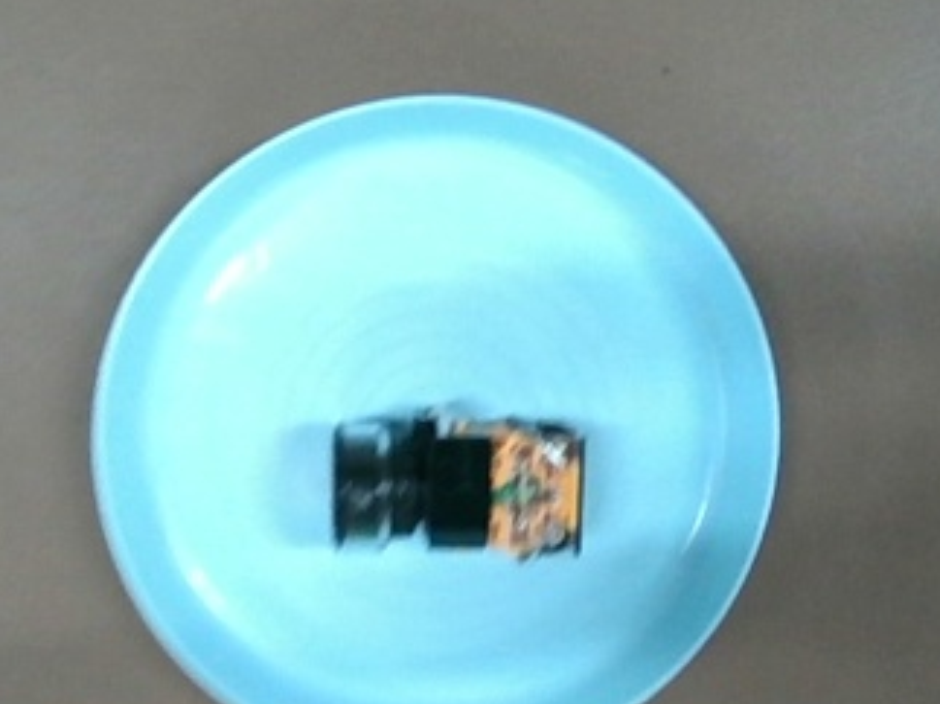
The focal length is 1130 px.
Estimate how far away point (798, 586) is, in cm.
33.7
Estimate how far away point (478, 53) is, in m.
0.31
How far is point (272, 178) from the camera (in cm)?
30.2
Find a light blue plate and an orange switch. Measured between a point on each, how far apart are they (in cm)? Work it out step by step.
Light blue plate: pixel (266, 280), depth: about 31.3 cm
Orange switch: pixel (464, 490), depth: about 29.6 cm
Offset in the image plane: about 7.9 cm
Depth offset = 31.3 - 29.6 = 1.7 cm
Straight-line distance = sqrt(offset in the image plane^2 + depth offset^2) = sqrt(7.9^2 + 1.7^2) = 8.1 cm
